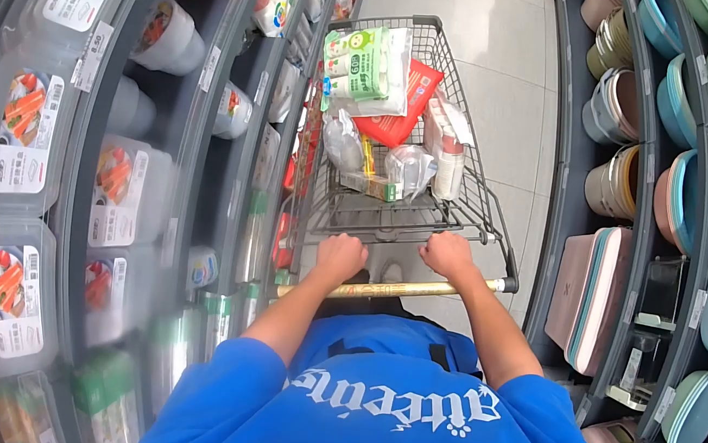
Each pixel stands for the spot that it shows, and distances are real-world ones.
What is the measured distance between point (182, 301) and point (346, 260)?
398mm

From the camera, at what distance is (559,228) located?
1.407 meters

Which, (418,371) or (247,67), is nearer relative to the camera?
(418,371)

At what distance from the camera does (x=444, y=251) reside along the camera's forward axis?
0.639 meters

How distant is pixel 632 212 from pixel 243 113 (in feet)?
4.740

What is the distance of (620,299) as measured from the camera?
86.3 cm

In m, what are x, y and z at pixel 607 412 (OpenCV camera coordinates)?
(0.951, 0.685, 0.822)

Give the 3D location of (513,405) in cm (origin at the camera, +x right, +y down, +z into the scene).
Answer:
(18.3, 20.7, 30.9)

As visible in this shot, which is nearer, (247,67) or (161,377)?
(161,377)

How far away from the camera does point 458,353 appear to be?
62.3 centimetres

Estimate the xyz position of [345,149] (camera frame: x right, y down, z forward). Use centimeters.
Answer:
(-2.8, -22.9, 104.6)

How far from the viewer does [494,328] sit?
46.1cm

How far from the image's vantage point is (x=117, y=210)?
0.446 metres

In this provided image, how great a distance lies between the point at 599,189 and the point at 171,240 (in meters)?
1.634

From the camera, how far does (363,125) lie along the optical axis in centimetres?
106.3

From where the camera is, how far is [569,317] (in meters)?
1.194

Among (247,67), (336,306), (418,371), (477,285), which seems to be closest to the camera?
(418,371)

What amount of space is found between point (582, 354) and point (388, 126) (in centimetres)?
109.9

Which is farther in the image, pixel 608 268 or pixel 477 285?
pixel 608 268

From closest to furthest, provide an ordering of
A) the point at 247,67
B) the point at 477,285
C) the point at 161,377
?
the point at 477,285
the point at 161,377
the point at 247,67

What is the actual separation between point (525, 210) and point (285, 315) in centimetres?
148.7

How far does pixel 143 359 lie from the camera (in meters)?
0.554

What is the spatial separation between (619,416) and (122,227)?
1686 millimetres
